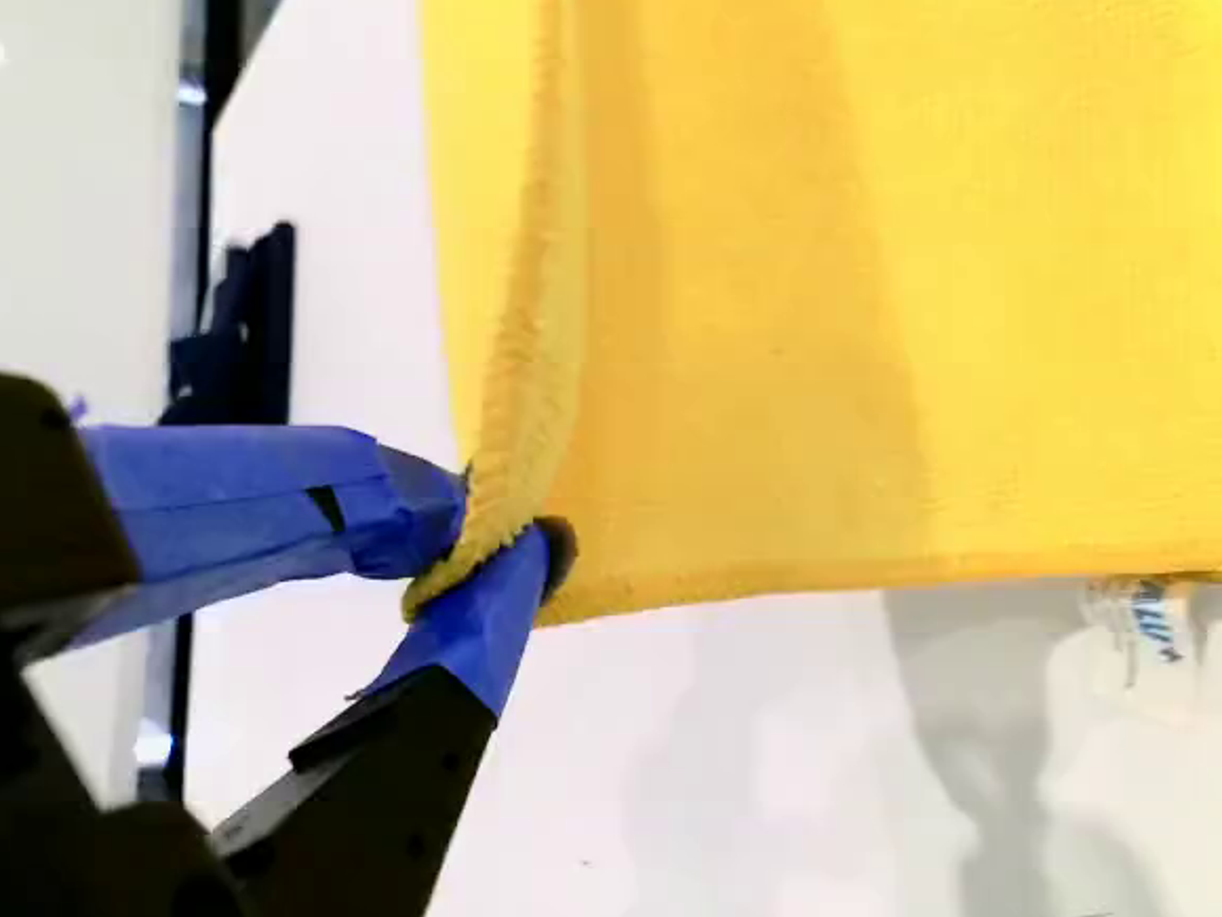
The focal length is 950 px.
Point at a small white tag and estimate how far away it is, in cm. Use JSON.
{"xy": [1151, 656], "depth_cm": 21.5}
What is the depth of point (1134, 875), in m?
0.212
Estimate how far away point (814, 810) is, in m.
0.293
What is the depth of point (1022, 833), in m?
0.235
